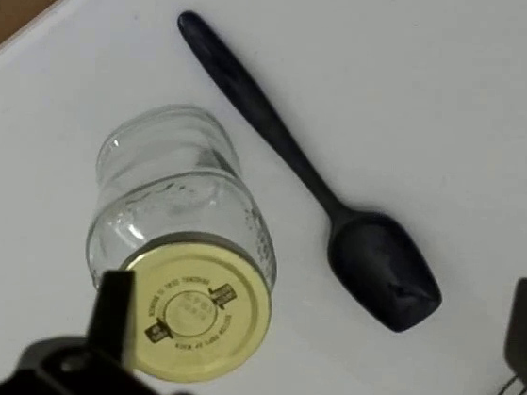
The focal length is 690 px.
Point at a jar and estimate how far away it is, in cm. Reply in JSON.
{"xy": [177, 232], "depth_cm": 27.5}
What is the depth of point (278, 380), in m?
0.515
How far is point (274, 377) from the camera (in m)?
0.513
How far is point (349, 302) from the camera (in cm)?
48.9
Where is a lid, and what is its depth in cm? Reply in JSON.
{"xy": [203, 303], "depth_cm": 27.5}
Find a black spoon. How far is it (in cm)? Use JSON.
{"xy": [378, 265], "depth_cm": 44.5}
